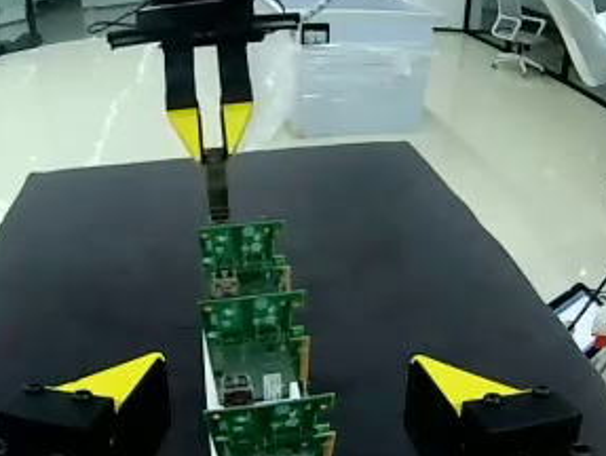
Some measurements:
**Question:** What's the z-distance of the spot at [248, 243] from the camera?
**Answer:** 0.33 m

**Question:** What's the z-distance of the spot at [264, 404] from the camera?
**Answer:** 0.20 m

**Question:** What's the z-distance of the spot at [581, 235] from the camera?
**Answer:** 1.88 m

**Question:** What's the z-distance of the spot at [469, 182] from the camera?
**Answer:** 2.25 m

